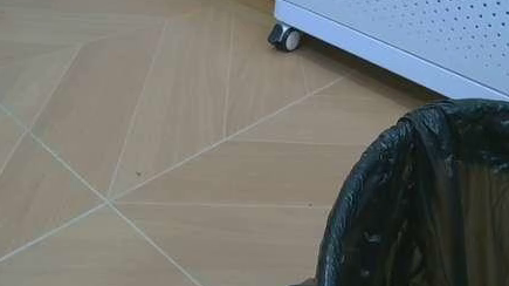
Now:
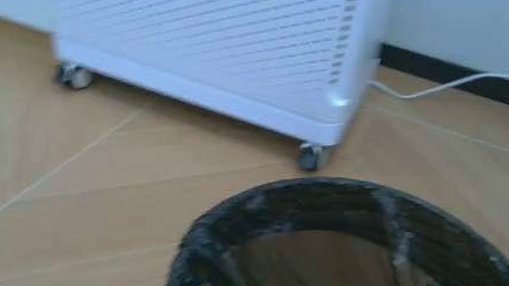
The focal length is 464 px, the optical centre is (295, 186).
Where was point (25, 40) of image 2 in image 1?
[244, 4]
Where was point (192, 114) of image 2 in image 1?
[391, 89]
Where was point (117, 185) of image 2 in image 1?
[316, 144]
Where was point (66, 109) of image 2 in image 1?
[274, 68]
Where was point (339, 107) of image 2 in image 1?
out of view
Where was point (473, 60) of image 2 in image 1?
out of view
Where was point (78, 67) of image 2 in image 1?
[290, 29]
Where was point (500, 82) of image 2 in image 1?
out of view
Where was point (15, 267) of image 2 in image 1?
[223, 199]
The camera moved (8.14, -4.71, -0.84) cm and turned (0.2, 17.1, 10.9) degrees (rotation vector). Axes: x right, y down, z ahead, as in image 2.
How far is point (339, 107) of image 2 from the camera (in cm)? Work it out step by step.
Match in image 1: out of view, so can't triangulate
Depth: about 73.0 cm
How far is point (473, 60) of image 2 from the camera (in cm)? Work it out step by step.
Match in image 1: out of view, so can't triangulate
Depth: about 113.2 cm
